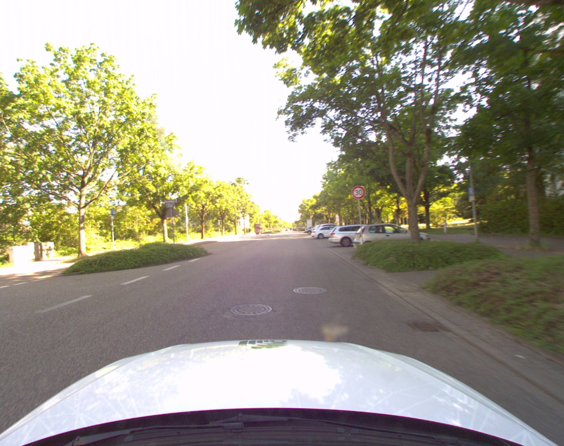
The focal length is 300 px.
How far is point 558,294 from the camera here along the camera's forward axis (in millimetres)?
4053

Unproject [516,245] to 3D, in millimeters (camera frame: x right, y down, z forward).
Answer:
(9445, 926, 12922)

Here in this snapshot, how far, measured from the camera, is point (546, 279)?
4.43 metres

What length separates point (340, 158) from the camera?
1485cm

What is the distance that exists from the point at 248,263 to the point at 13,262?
42.2ft

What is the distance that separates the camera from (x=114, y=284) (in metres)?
8.86

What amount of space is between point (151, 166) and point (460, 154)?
56.0 ft

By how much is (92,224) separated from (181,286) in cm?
2048

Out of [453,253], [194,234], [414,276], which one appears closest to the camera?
[414,276]

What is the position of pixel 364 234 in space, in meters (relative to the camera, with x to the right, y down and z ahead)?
(4.16, 0.62, 15.85)

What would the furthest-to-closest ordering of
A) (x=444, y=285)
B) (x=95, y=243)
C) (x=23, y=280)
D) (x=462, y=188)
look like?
1. (x=462, y=188)
2. (x=95, y=243)
3. (x=23, y=280)
4. (x=444, y=285)

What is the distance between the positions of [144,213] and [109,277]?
25.9m

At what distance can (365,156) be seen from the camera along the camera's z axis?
49.6ft

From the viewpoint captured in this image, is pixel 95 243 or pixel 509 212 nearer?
pixel 509 212

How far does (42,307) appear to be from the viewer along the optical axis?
6223mm

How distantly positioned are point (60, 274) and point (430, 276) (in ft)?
45.5

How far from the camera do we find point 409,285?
23.8 feet

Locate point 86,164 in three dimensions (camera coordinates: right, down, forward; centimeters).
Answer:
(-1331, -391, 1915)

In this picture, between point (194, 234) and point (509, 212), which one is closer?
point (509, 212)

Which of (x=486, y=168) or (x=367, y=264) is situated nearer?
(x=367, y=264)

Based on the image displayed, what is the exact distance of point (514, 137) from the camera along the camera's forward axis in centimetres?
1175

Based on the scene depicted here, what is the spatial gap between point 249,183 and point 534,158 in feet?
131

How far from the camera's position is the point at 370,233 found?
51.9ft
